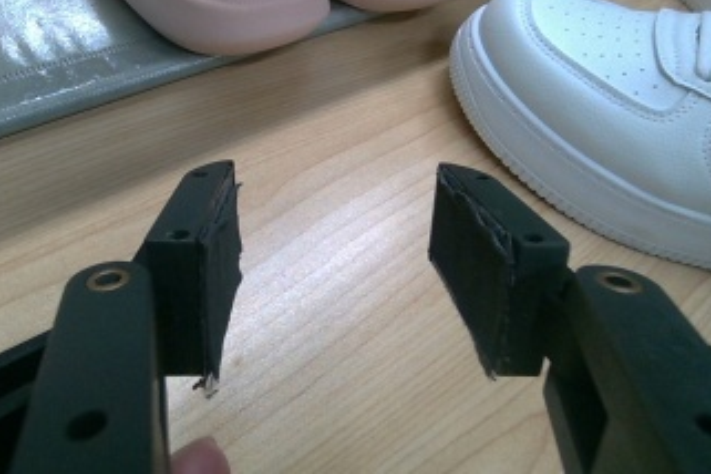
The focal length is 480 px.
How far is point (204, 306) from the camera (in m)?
0.08
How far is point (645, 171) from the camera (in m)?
0.20
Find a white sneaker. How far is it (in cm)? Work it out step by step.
Position in the image: (616, 98)
Edge pixels: (602, 232), (639, 11)
Apparent span = √((639 − 602)² + (232 − 11)²) = 224 px
Real span ≈ 10.1 cm
Distance = focal length × real span ÷ apparent span = 480 × 10.1 ÷ 224 = 21.6 cm
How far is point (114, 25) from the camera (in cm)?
22.8
